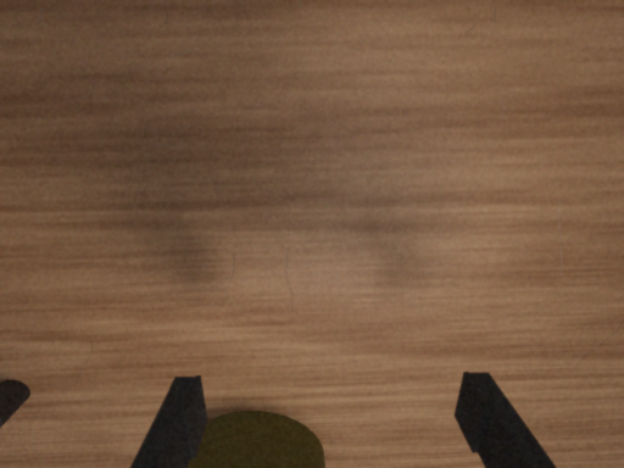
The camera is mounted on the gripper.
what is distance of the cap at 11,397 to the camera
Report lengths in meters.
~0.19 m
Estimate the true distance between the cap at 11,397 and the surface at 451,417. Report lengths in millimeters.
~280 mm
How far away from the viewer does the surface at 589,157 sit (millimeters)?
~154 mm
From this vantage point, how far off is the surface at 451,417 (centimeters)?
~22 cm
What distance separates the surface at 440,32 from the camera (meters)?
~0.13 m
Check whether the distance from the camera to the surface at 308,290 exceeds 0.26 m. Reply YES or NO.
NO
